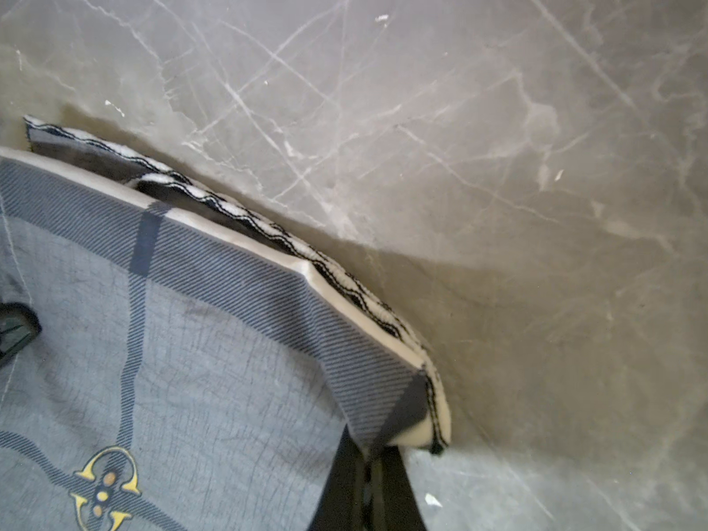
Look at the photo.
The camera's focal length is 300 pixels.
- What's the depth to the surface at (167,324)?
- 11.5 cm
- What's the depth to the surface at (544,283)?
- 10.1 cm
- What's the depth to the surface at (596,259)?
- 9.7 cm
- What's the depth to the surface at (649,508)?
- 9.8 cm
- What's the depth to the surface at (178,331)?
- 11.4 cm
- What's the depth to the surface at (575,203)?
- 9.8 cm
